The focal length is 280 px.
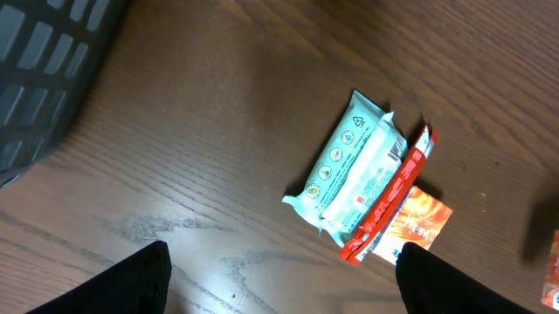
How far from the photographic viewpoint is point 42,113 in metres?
0.183

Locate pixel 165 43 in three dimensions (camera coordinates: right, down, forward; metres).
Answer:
(-0.101, -0.100, 0.246)

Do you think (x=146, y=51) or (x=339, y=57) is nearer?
(x=146, y=51)

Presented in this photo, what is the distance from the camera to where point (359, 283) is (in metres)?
0.292

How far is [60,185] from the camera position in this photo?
0.247 metres

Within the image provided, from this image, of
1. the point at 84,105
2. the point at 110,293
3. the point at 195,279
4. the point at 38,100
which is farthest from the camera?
the point at 195,279

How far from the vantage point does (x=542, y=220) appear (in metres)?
0.311

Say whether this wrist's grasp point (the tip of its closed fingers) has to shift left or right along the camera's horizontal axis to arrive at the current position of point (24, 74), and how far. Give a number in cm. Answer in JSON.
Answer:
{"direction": "left", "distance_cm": 13.6}

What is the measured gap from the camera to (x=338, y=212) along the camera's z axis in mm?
255

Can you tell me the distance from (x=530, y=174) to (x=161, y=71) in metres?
0.392

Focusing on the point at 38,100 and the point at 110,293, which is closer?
the point at 110,293

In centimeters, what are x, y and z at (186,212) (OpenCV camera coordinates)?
(-8.8, 5.1, 26.3)

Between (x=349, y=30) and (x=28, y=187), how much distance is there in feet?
1.050

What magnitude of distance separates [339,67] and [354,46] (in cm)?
2.4

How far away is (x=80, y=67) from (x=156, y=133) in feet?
0.243

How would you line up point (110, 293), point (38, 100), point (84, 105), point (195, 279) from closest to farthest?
point (110, 293) < point (38, 100) < point (84, 105) < point (195, 279)

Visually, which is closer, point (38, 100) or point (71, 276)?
point (38, 100)

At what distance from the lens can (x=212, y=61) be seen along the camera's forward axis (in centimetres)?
25.3

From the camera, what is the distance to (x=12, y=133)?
16.4cm

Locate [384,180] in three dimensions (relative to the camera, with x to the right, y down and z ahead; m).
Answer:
(0.094, 0.021, 0.258)

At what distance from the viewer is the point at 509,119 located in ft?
0.966

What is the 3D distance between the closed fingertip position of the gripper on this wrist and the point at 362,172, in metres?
0.176

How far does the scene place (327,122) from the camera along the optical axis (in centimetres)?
27.1

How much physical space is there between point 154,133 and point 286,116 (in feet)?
0.396

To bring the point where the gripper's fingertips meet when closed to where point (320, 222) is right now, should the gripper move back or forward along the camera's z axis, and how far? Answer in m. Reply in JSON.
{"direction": "forward", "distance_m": 0.166}

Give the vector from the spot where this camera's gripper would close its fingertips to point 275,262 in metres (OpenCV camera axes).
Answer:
(-0.005, 0.069, 0.184)

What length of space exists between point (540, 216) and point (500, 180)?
0.218ft
